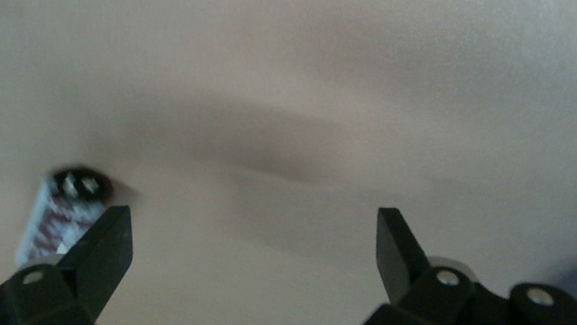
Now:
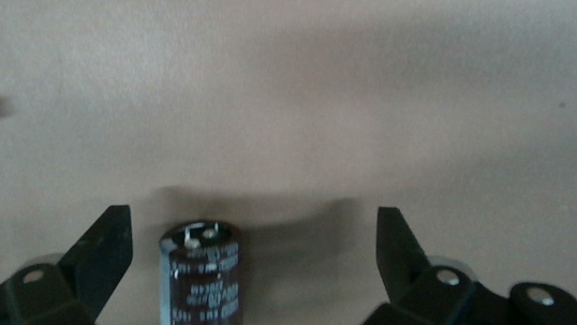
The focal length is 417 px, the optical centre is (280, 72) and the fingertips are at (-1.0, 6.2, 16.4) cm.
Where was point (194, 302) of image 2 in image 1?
[52, 231]
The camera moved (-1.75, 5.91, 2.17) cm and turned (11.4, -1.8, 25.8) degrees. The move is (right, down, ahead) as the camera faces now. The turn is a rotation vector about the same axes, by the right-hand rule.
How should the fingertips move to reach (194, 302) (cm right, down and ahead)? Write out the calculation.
Match in image 1: (52, 231)
Lens distortion: small
Corrected for the turn = (52, 231) rotated by (-11.4, 1.8, -25.8) degrees = (162, 424)
Disparity in y = 424 − 302 = 122 px
Pixels from centre = 424 − 72 = 352 px
Depth = (focal length × move down − pixels from centre × move ahead) ÷ disparity = (417 × 5.91 − 352 × 2.17) ÷ 122 = (2464.47 − 763.84) ÷ 122 = 1700.63 ÷ 122 = 13.9 cm
Right of the camera = (x − centre x) × depth ÷ focal length = (194 − 280) × 13.9 ÷ 417 = -2.9 cm
Down from the camera = (y − centre y) × depth ÷ focal length = (302 − 72) × 13.9 ÷ 417 = 7.7 cm
Offset = (right, down, depth) − fingertips = (-2.9, 7.7, 13.9) − (-1.0, 6.2, 16.4) = (-1.9, 1.5, -2.5) cm
If I closed now, would that point be between the fingertips? maybe
